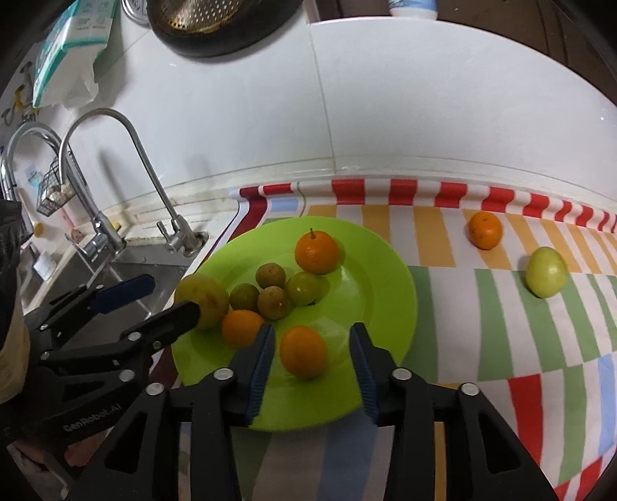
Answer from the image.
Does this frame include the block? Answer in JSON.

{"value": false}

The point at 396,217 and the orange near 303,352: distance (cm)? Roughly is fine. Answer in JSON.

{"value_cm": 20}

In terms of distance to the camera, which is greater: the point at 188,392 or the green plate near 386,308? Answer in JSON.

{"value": "green plate near 386,308"}

